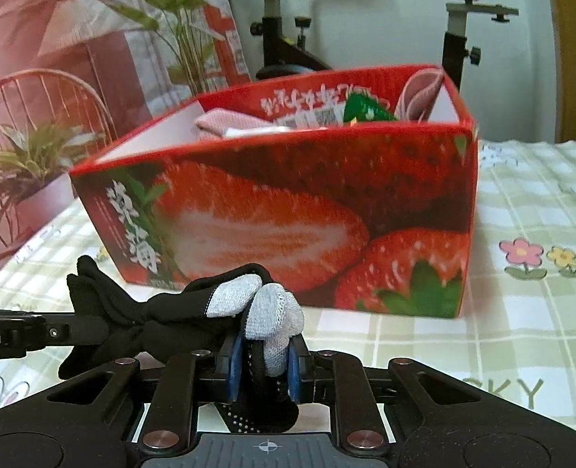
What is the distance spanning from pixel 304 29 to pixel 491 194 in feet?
2.997

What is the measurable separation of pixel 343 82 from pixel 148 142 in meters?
0.223

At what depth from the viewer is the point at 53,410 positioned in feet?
0.174

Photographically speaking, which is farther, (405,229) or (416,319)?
(416,319)

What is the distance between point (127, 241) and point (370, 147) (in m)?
0.218

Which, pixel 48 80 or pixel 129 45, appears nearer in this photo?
pixel 48 80

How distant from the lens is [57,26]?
1.704ft

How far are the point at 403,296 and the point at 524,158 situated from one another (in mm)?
333

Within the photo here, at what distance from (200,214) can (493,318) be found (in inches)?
8.26

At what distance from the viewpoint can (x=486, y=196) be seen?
0.322m

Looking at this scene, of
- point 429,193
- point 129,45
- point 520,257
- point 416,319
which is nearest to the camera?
point 429,193

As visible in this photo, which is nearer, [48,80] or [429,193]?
[429,193]

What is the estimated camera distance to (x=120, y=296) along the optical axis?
0.187 metres

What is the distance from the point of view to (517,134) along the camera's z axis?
3.352ft

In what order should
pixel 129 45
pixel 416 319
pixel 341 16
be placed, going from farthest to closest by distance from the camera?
pixel 341 16, pixel 129 45, pixel 416 319

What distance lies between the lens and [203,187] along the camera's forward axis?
214mm

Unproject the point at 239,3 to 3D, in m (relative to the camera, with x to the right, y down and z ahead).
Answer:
(-0.164, -0.879, 1.094)

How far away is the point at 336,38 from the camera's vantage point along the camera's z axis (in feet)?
3.896

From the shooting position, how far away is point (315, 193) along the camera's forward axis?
189 millimetres

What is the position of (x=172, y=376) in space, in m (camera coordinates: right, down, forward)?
(-0.028, 0.035, 0.077)

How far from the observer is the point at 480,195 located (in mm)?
325

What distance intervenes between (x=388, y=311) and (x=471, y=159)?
11.7 cm

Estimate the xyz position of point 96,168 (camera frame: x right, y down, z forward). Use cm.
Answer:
(-14.9, -5.4, 24.1)
